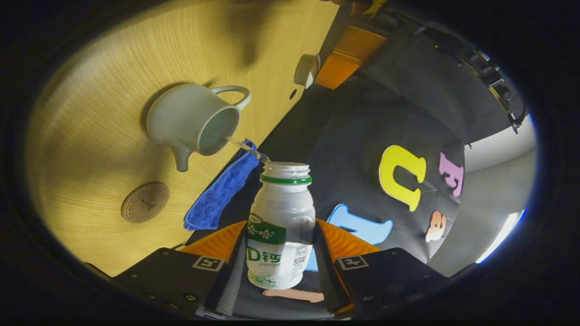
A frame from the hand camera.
At what distance from the camera does the spot at pixel column 291, row 282 appear? In cm, please. Just the number. 12.2
Checking: how far is the spot at pixel column 306, row 256 from the spot at pixel column 313, row 117? In cm, please. Just the number. 71.2
Give the depth of the spot at pixel column 293, row 119 relative to the camera. In cm, please. Just the number. 70.3
What's the z-distance of the spot at pixel column 313, row 117 from the camera? In cm, please. Just the number. 75.8
Please tell me the depth of the spot at pixel column 306, row 256 as seen from the camera. In cm, please. Just the number. 12.6
What is the depth value of the spot at pixel column 306, row 104? In cm, please. Just the number. 76.7
Check which of the spot at pixel column 371, row 124 and the spot at pixel column 400, row 229 is farther from the camera. spot at pixel column 371, row 124
